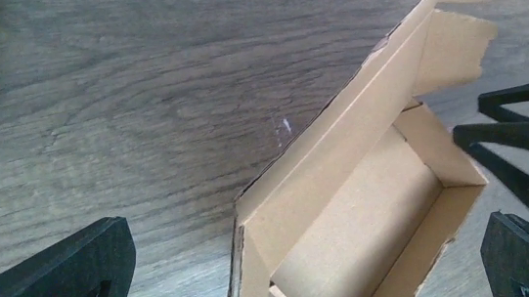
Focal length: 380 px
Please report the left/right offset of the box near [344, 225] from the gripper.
Right 3.1 centimeters.
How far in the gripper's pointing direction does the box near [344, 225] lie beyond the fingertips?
16.9 centimeters.
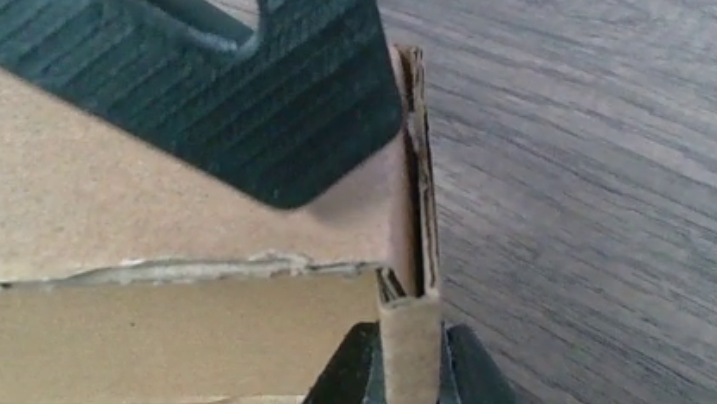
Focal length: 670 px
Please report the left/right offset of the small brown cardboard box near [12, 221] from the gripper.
Left 4.2 centimeters.
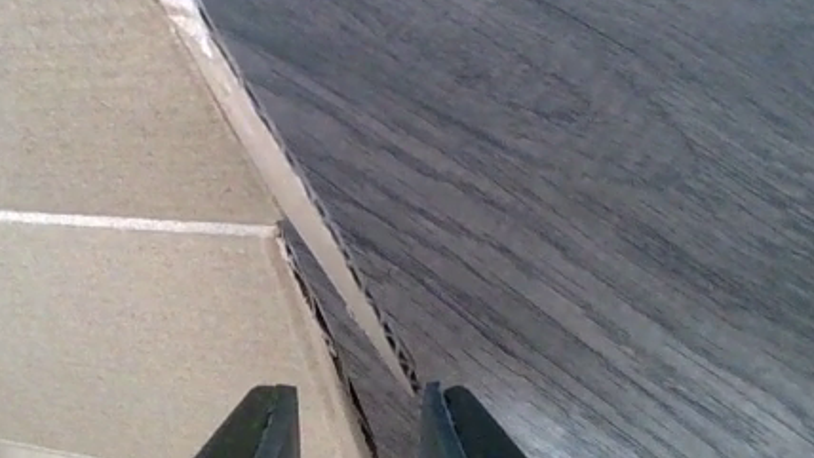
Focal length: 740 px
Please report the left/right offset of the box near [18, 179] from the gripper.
Left 5.5 centimeters.
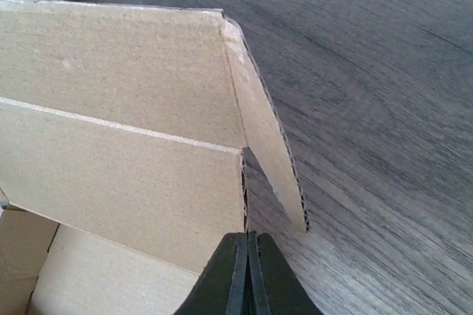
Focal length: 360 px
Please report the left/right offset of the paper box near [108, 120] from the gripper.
Left 4.9 centimeters.
